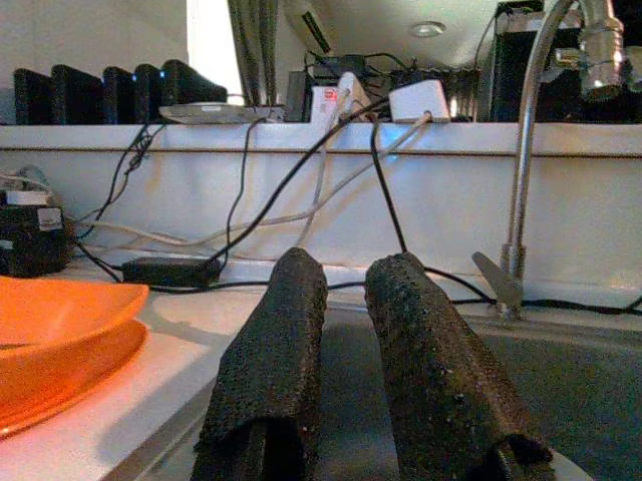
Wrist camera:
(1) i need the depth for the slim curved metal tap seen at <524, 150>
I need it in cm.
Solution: About 45.2 cm.
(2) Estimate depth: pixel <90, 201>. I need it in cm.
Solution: Depth: 67.3 cm.
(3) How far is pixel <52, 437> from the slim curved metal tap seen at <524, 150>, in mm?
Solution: Just about 493 mm.
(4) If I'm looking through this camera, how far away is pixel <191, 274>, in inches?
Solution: 22.6 in from the camera.
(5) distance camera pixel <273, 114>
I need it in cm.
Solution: Depth: 63.2 cm.
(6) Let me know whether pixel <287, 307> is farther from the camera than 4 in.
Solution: Nope.
